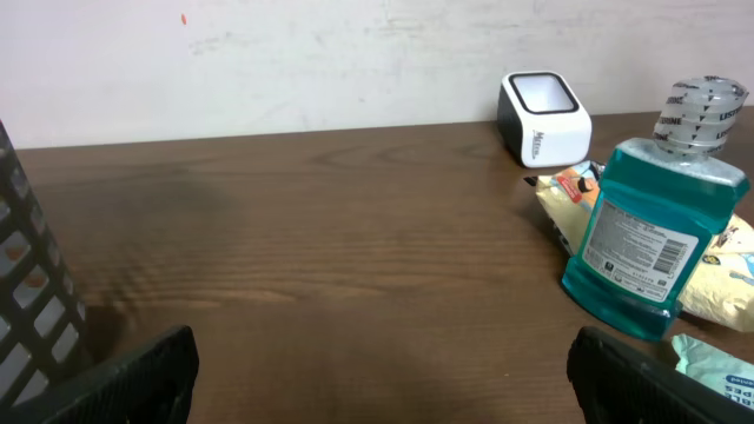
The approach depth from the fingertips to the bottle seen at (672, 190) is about 13.4 centimeters.
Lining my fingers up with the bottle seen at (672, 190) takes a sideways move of 17.1 centimeters to the right.
